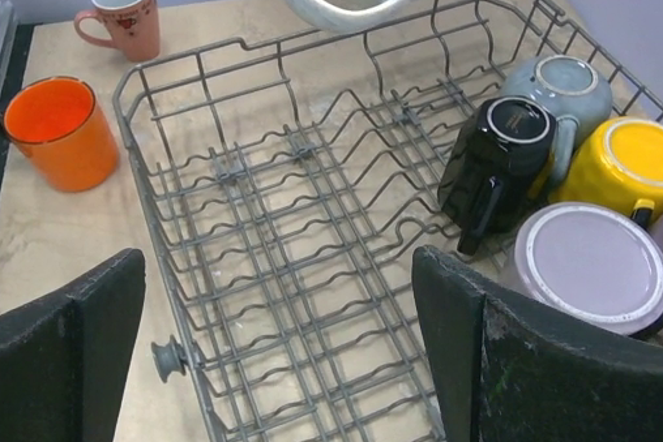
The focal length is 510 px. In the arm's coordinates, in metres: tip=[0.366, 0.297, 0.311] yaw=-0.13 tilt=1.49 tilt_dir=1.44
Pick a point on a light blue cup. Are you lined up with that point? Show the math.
Light blue cup: pixel (561, 82)
Spot straight below the gripper: (301, 436)
Error right in the picture ~ 0.239 m
Error up in the picture ~ 0.267 m
Picture right, in the arm's axes = (cos(yaw), sin(yaw)) = (cos(-0.13), sin(-0.13)) = (0.992, -0.130)
Picture up, in the arm's axes = (-sin(yaw), cos(yaw)) = (0.130, 0.992)
Move = error right * picture right + error up * picture up = 0.239 * (0.992, -0.130) + 0.267 * (0.130, 0.992) = (0.272, 0.234) m
New position = tip + move = (0.366, 0.297) + (0.272, 0.234) = (0.638, 0.531) m
Length of the move = sqrt(0.272**2 + 0.234**2) = 0.359 m
Lined up (within 0.02 m)? 0.359 >= 0.02, so no
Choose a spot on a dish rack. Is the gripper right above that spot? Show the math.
Dish rack: pixel (291, 154)
Spot straight below the gripper: (301, 436)
Error right in the picture ~ -0.003 m
Error up in the picture ~ 0.272 m
Picture right, in the arm's axes = (cos(yaw), sin(yaw)) = (cos(-0.13), sin(-0.13)) = (0.992, -0.130)
Picture up, in the arm's axes = (-sin(yaw), cos(yaw)) = (0.130, 0.992)
Move = error right * picture right + error up * picture up = -0.003 * (0.992, -0.130) + 0.272 * (0.130, 0.992) = (0.032, 0.270) m
New position = tip + move = (0.366, 0.297) + (0.032, 0.270) = (0.398, 0.567) m
Length of the move = sqrt(0.032**2 + 0.270**2) = 0.272 m
Lined up (within 0.02 m)? 0.272 >= 0.02, so no
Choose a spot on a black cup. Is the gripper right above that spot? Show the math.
Black cup: pixel (500, 155)
Spot straight below the gripper: (301, 436)
Error right in the picture ~ 0.160 m
Error up in the picture ~ 0.178 m
Picture right, in the arm's axes = (cos(yaw), sin(yaw)) = (cos(-0.13), sin(-0.13)) = (0.992, -0.130)
Picture up, in the arm's axes = (-sin(yaw), cos(yaw)) = (0.130, 0.992)
Move = error right * picture right + error up * picture up = 0.160 * (0.992, -0.130) + 0.178 * (0.130, 0.992) = (0.182, 0.156) m
New position = tip + move = (0.366, 0.297) + (0.182, 0.156) = (0.548, 0.453) m
Length of the move = sqrt(0.182**2 + 0.156**2) = 0.240 m
Lined up (within 0.02 m)? 0.240 >= 0.02, so no
